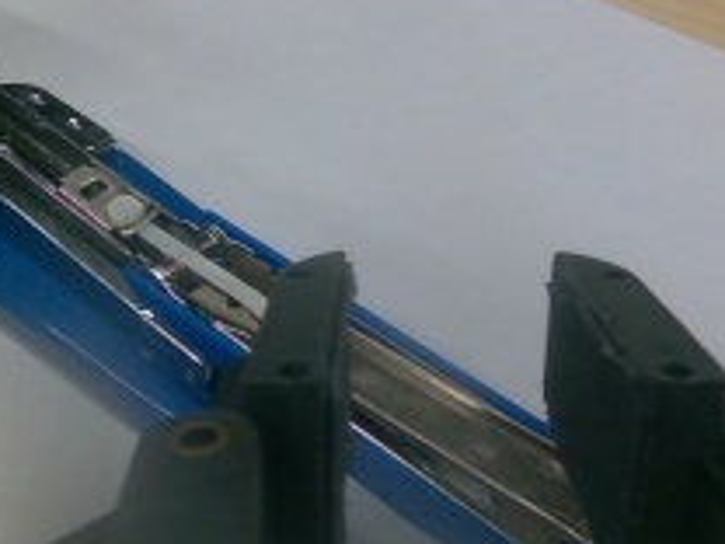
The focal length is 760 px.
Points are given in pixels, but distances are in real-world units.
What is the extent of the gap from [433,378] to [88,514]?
0.076 metres

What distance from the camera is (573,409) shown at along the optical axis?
8.4 centimetres

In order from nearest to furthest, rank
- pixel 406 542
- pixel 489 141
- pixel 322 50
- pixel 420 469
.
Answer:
pixel 420 469 < pixel 406 542 < pixel 489 141 < pixel 322 50

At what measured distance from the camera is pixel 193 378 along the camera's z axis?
16.1cm

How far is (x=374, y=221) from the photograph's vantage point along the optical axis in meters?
0.218

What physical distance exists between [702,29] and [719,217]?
15.9 cm

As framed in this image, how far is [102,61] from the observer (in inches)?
10.40

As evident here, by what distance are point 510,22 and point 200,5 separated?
0.122 meters

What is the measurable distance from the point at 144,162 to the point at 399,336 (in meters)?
0.119

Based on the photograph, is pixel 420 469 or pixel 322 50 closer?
pixel 420 469

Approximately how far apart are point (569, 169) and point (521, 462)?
0.135 m

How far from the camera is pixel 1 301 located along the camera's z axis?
178mm

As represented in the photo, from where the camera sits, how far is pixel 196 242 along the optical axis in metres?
0.164

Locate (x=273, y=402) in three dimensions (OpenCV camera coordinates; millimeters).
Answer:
(-8, 12, 73)

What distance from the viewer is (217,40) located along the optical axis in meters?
0.277

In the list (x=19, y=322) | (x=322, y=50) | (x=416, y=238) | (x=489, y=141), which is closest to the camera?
(x=19, y=322)

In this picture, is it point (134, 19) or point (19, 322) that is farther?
point (134, 19)

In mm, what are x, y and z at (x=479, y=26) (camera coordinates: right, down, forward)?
(46, -96, 294)

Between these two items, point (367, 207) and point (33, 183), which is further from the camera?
point (367, 207)

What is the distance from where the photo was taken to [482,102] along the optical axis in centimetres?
25.9

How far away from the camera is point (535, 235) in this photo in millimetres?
217

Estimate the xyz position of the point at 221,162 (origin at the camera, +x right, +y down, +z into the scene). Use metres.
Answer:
(-0.043, -0.033, 0.231)
